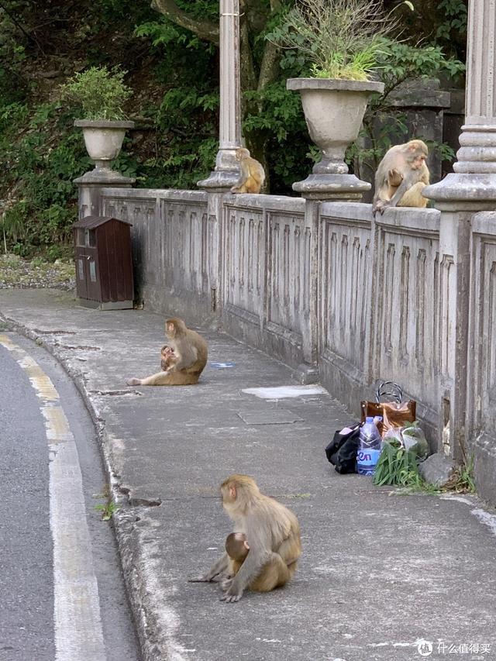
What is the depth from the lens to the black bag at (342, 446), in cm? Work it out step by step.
Opposite edges: (346, 426), (341, 474)
Real span parallel to the image plane ≈ 27.8 cm
Apparent span = sqrt((346 - 341)^2 + (474 - 426)^2) = 48 px
Focal length ≈ 2100 px
Depth = focal length * real span / apparent span = 2100 * 27.8 / 48 = 1216.2 cm
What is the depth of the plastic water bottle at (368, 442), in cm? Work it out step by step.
Opposite edges: (372, 417), (366, 475)
Real span parallel to the image plane ≈ 33.4 cm
Apparent span = sqrt((372 - 366)^2 + (475 - 417)^2) = 58 px
Depth = focal length * real span / apparent span = 2100 * 33.4 / 58 = 1209.3 cm
